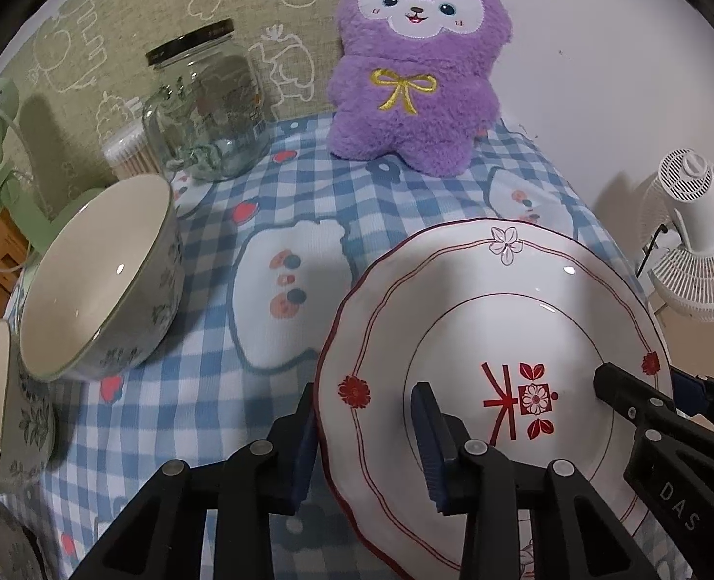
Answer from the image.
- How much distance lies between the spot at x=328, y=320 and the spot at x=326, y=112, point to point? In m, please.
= 0.243
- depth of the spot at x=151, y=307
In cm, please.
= 10.6
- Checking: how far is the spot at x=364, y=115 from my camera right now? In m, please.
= 0.190
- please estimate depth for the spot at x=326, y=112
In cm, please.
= 28.0
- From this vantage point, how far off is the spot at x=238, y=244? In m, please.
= 0.189
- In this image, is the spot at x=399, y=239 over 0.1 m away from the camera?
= yes
